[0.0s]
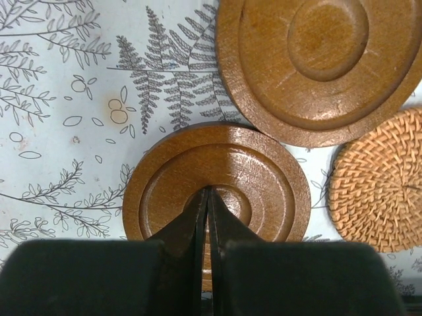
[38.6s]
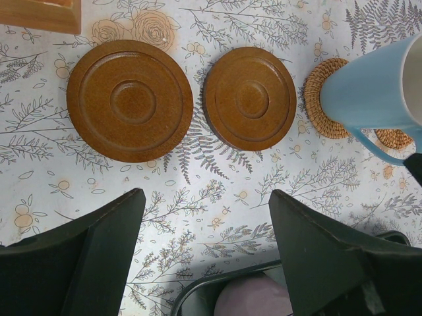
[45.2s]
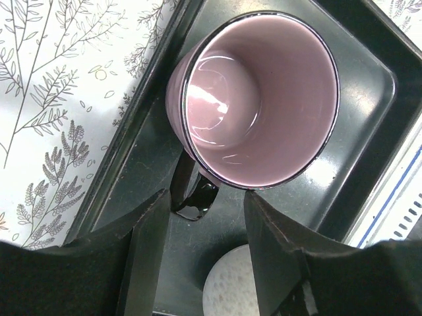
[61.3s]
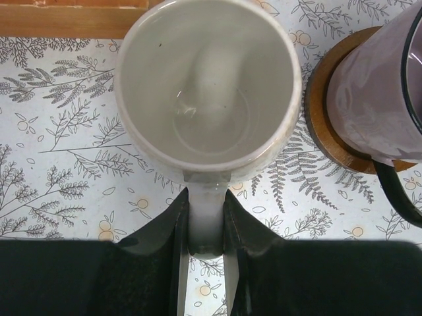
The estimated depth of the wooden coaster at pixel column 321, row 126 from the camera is 19.0 centimeters.
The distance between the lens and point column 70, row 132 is 20.5 centimeters.
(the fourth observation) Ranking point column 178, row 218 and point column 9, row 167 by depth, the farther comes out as point column 9, row 167.
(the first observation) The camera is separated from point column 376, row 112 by 13.7 centimeters.
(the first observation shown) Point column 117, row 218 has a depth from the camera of 15.6 centimeters.
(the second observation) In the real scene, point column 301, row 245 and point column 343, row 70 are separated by 24.2 centimeters, point to point.
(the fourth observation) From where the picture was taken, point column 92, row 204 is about 20.9 centimeters away.
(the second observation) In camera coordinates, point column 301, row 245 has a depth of 9.9 centimeters.
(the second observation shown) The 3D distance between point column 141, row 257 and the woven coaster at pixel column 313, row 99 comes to 25.8 centimeters.
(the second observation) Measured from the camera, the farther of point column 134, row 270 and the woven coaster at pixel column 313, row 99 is the woven coaster at pixel column 313, row 99.
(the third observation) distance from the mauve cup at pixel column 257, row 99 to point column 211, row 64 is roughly 4.2 centimeters
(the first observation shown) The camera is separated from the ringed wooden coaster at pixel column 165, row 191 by 14.3 centimeters.
